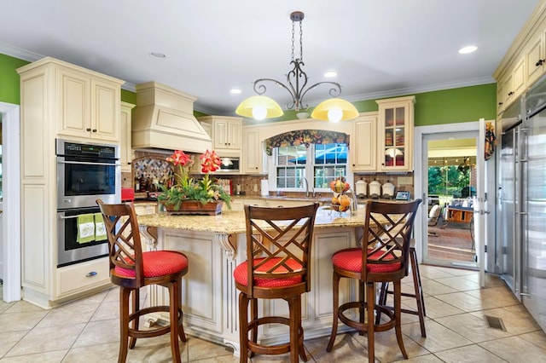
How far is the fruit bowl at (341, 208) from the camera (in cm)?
257.4
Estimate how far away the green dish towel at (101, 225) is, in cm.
328.9
